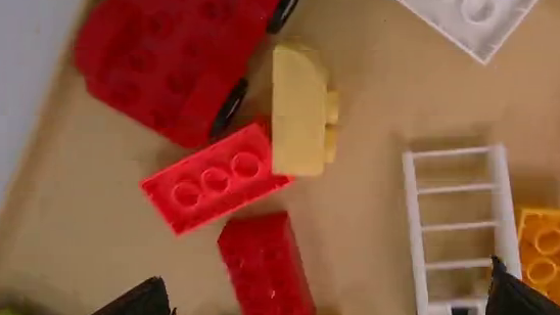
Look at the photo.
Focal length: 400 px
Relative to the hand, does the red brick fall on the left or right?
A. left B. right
A.
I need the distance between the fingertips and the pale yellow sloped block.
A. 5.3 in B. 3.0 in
B.
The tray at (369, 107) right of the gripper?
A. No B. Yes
B.
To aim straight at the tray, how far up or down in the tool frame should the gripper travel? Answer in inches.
up 0.4 in
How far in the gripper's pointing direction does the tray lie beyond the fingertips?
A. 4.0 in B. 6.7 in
A.
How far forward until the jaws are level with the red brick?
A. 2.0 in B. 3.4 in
B.
